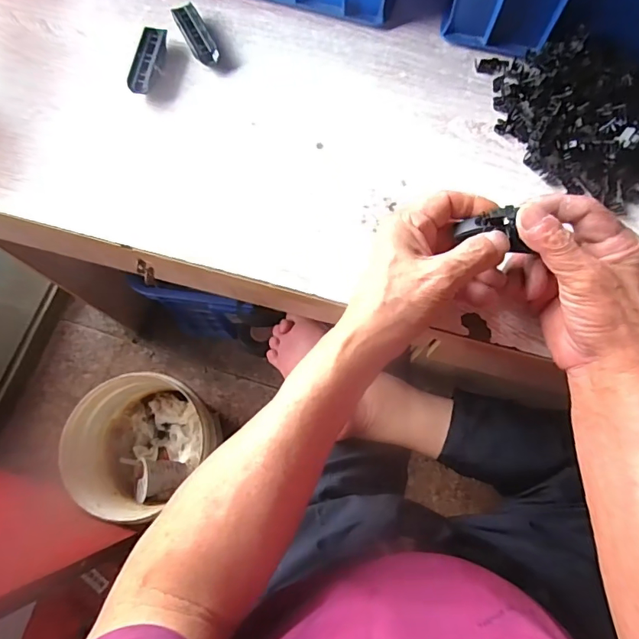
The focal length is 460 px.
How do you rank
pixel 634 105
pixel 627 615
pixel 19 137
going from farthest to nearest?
pixel 19 137
pixel 634 105
pixel 627 615

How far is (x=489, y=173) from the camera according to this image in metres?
0.403

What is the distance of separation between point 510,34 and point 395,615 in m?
0.488

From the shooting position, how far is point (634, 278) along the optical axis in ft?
0.982

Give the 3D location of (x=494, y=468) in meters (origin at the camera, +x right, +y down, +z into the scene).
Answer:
(0.206, 0.175, 0.541)

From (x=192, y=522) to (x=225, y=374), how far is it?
85.8 centimetres

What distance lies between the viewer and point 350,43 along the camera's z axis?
1.466 ft

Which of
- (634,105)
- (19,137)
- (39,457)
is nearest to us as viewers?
(634,105)

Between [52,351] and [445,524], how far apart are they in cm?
106.1

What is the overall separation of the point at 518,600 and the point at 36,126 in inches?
22.01

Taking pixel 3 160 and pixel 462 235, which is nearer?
pixel 462 235

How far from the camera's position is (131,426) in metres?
1.026

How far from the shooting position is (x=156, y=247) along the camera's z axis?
15.29 inches

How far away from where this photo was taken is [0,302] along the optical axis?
1214 millimetres

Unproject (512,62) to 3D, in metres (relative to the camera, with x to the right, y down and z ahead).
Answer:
(0.181, -0.241, 0.430)

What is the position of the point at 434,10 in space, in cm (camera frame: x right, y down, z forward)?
(11.5, -31.0, 46.0)

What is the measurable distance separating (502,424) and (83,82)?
569 millimetres

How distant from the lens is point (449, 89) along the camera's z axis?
0.432 meters

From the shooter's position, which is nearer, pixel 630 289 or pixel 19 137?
pixel 630 289

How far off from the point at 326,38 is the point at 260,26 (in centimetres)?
6.6

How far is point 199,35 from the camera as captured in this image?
43.1 centimetres

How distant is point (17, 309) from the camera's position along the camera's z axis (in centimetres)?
125.3
